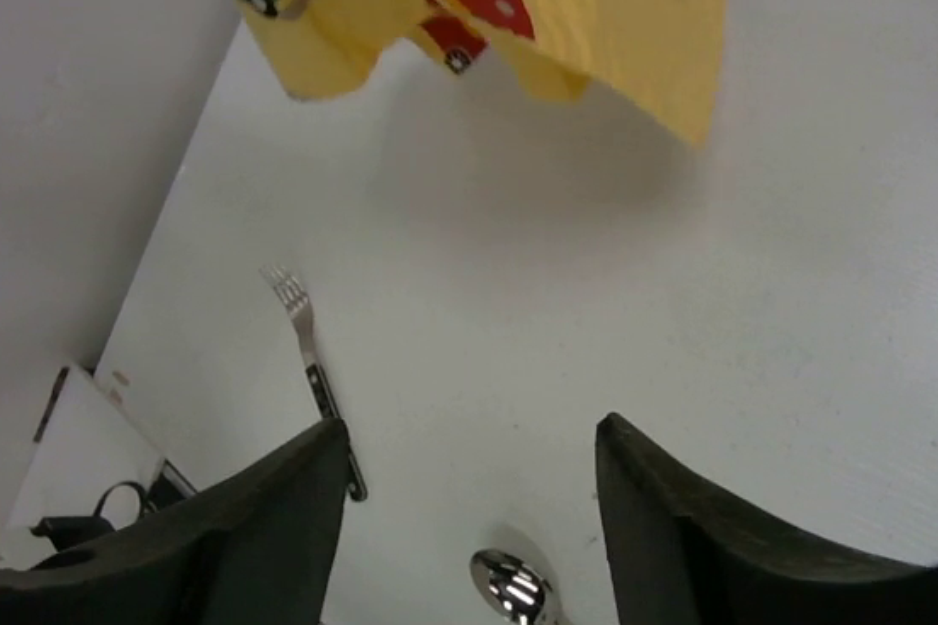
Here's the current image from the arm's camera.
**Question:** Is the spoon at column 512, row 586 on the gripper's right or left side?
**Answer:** Right.

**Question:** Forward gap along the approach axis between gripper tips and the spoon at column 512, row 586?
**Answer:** 7 centimetres.

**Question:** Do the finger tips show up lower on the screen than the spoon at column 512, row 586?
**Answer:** No.

